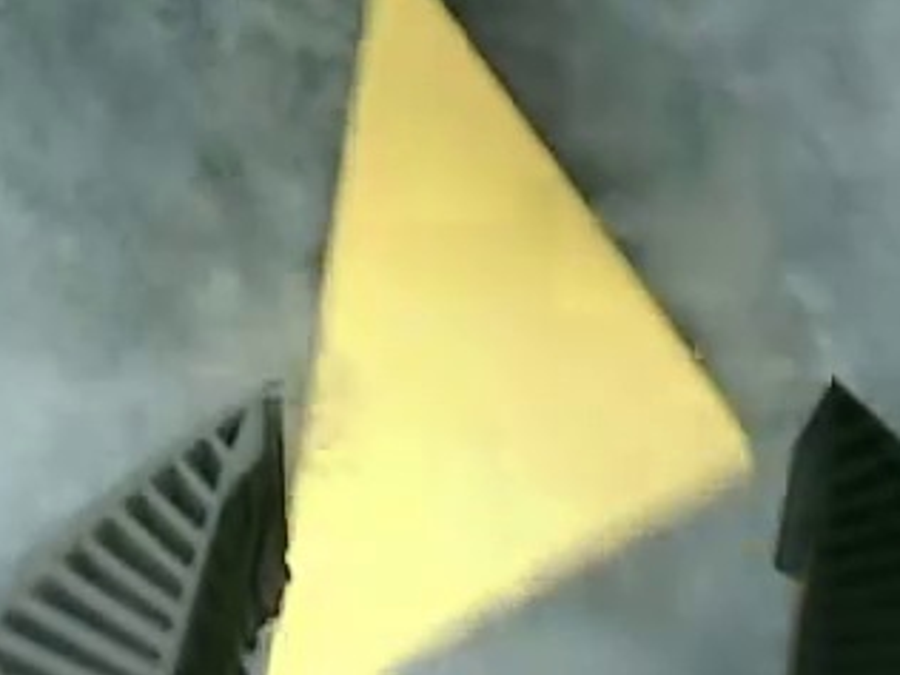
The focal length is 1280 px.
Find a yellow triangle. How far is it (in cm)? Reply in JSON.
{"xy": [514, 417], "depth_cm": 14.9}
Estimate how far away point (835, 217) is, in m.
0.14
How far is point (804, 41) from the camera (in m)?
0.14
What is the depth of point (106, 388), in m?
0.15
